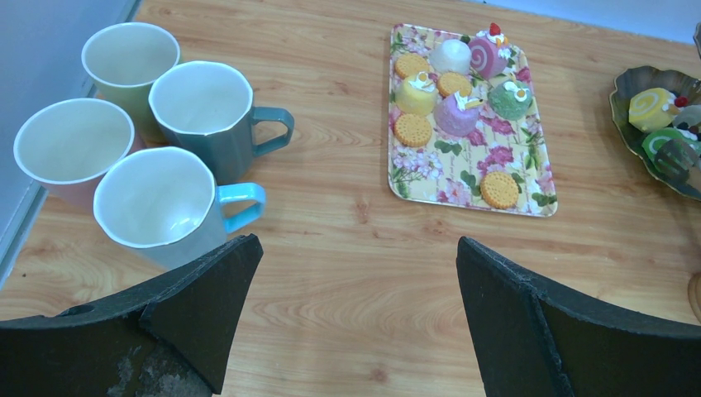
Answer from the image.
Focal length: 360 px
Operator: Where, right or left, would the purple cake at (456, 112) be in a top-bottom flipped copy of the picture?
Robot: Right.
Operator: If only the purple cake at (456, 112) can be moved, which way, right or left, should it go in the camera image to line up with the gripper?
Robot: Left.
